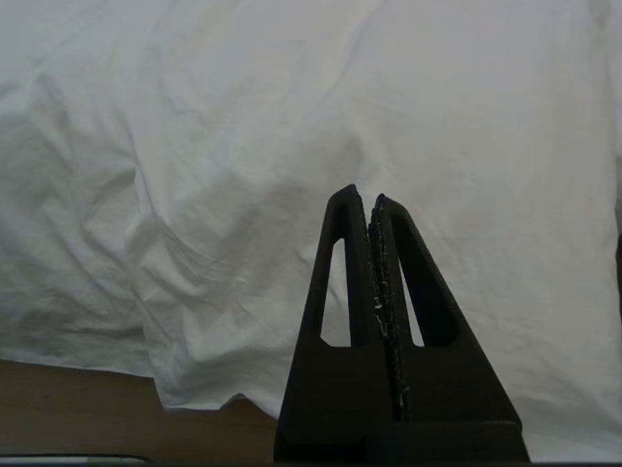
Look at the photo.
* **far object pixel (491,252) vs pixel (41,64):** pixel (41,64)
* **pixel (61,135) depth (from camera):** 44.3 cm
* **line length pixel (97,64) to pixel (599,189):** 44.9 cm
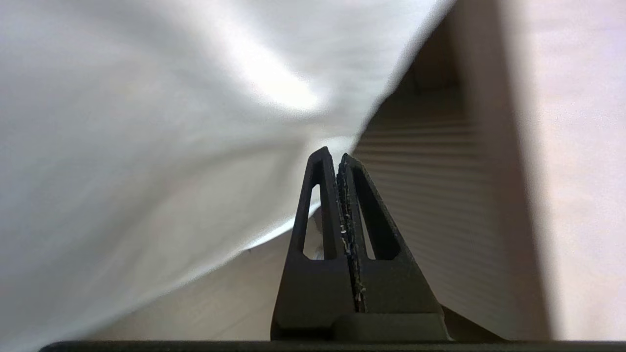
* **pixel (526,115) depth (from camera):** 12.3 cm
* **line length pixel (532,15) to pixel (526,31):** 0.7 cm
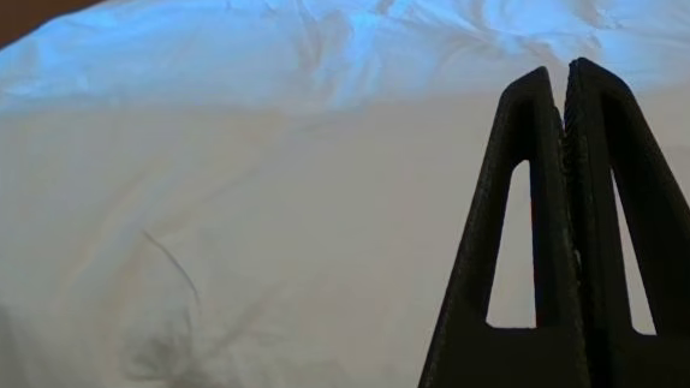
* **the duvet near (203,224) depth (from camera):** 71.3 cm
* **line length pixel (424,291) to pixel (108,204):** 29.7 cm
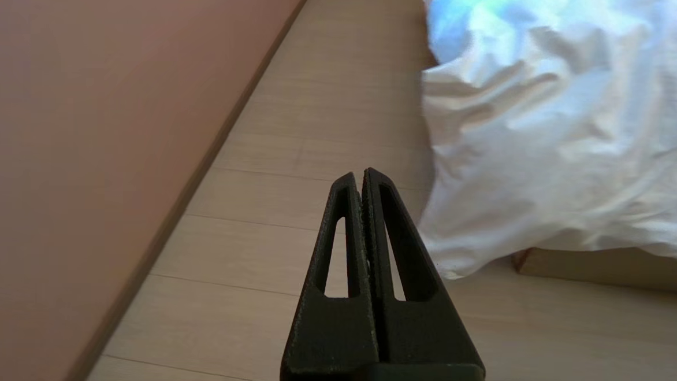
* **the bed near (592,268) depth (from camera):** 86.2 cm
* **line length pixel (287,165) to the bed near (592,268):** 83.8 cm
